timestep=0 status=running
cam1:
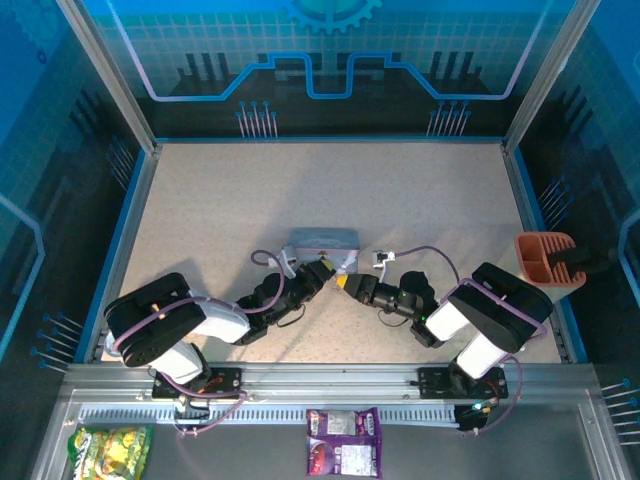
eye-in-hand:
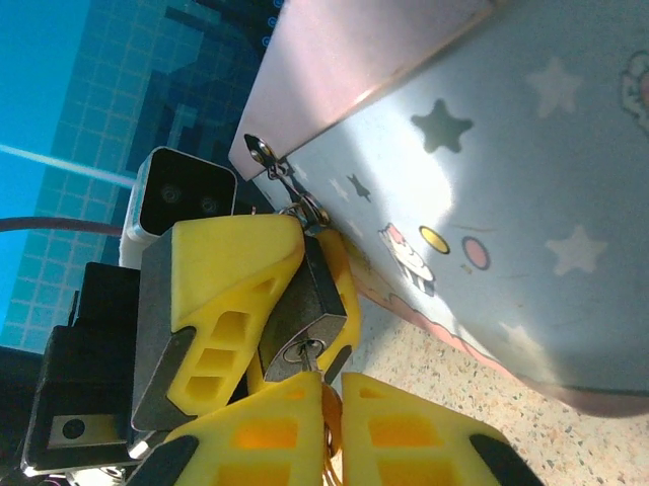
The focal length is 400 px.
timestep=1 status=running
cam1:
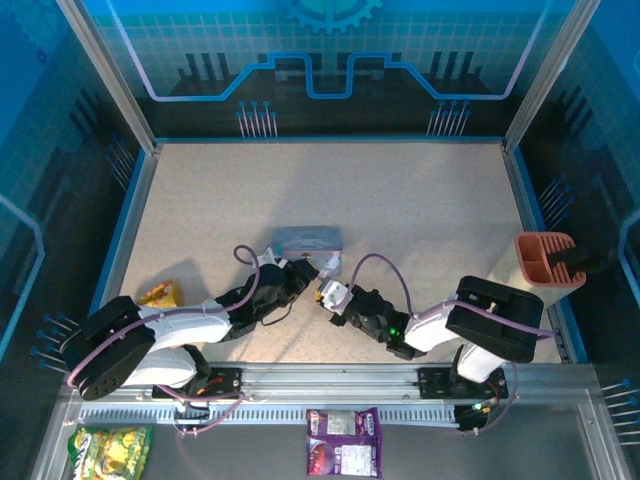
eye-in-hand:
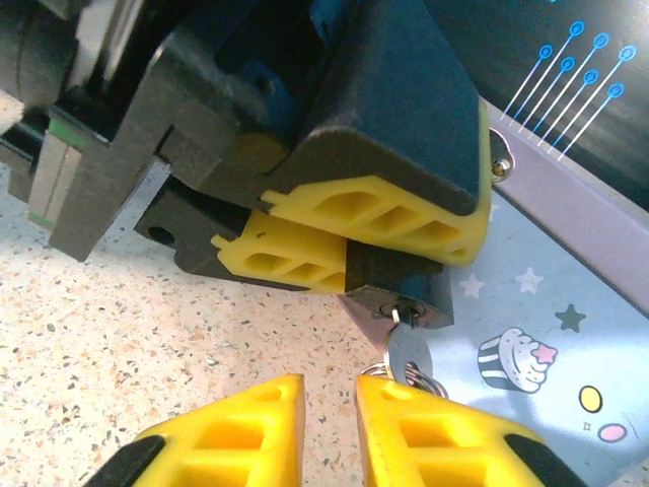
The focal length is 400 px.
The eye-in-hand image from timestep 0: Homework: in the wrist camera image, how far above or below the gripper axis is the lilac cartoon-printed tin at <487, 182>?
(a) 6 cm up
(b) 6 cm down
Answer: a
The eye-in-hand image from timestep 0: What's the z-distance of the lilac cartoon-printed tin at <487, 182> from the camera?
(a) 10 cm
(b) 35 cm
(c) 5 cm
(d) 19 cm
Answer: c
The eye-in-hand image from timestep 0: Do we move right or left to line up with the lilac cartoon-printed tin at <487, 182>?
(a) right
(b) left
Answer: a
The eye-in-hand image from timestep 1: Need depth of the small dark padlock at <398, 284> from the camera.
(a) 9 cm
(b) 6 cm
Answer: a
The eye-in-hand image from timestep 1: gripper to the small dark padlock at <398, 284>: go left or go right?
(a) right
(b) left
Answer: a
